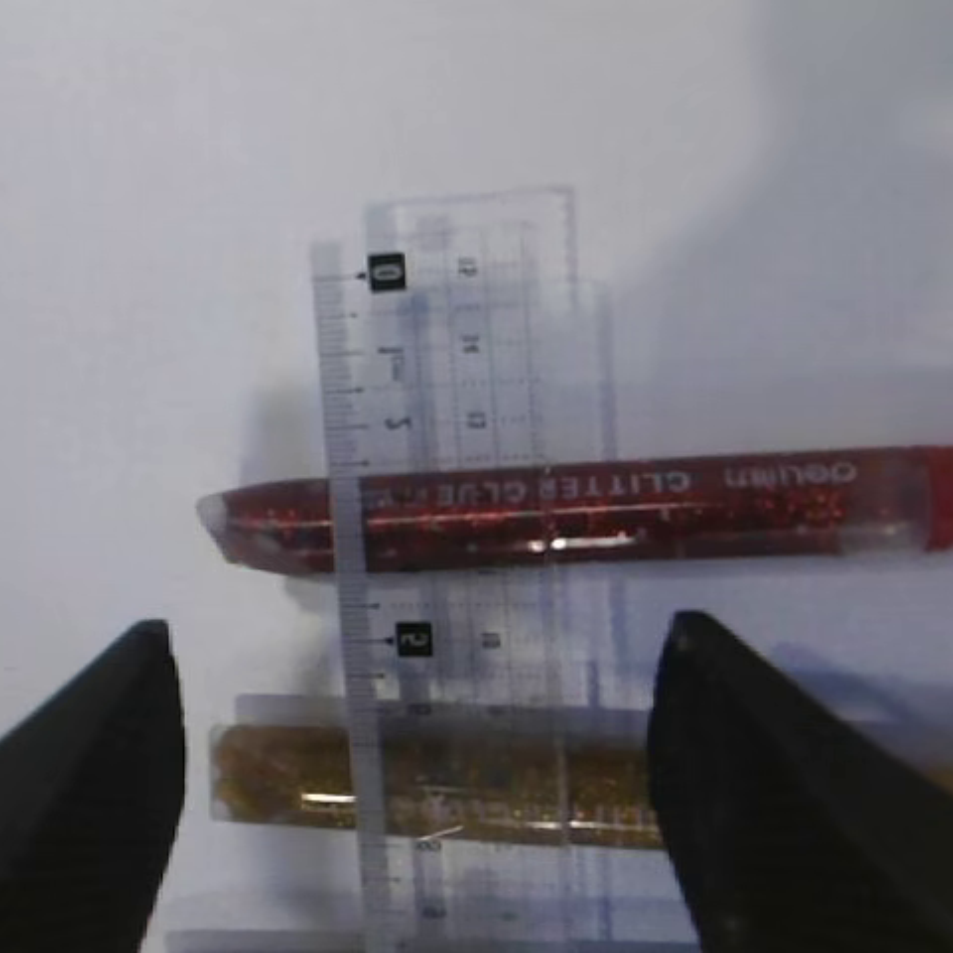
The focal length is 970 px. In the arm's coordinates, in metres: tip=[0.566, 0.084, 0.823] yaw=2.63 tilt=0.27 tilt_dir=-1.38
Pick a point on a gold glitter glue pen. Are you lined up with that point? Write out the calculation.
Gold glitter glue pen: pixel (537, 787)
Going straight down, the gripper lands at: (431, 592)
Gap right in the picture: about 0.017 m
Gap up in the picture: about -0.027 m
Picture right, in the arm's axes = (cos(yaw), sin(yaw)) = (cos(2.63), sin(2.63)) = (-0.872, 0.490)
Picture up, in the arm's axes = (-sin(yaw), cos(yaw)) = (-0.490, -0.872)
Move = gap right * picture right + gap up * picture up = 0.017 * (-0.872, 0.490) + (-0.027) * (-0.490, -0.872) = (-0.002, 0.032) m
Goal = tip + move = (0.566, 0.084) + (-0.002, 0.032) = (0.564, 0.116) m
Length of the move = sqrt((-0.002)^2 + 0.032^2) = 0.032 m
Lined up (within 0.02 m)? 0.032 >= 0.02, so no
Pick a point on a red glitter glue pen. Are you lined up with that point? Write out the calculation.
Red glitter glue pen: pixel (618, 507)
Going straight down, the gripper lands at: (431, 592)
Gap right in the picture: about 0.026 m
Gap up in the picture: about 0.013 m
Picture right, in the arm's axes = (cos(yaw), sin(yaw)) = (cos(2.63), sin(2.63)) = (-0.872, 0.490)
Picture up, in the arm's axes = (-sin(yaw), cos(yaw)) = (-0.490, -0.872)
Move = gap right * picture right + gap up * picture up = 0.026 * (-0.872, 0.490) + 0.013 * (-0.490, -0.872) = (-0.029, 0.001) m
Goal = tip + move = (0.566, 0.084) + (-0.029, 0.001) = (0.537, 0.085) m
Length of the move = sqrt((-0.029)^2 + 0.001^2) = 0.029 m
Lined up (within 0.02 m)? 0.029 >= 0.02, so no
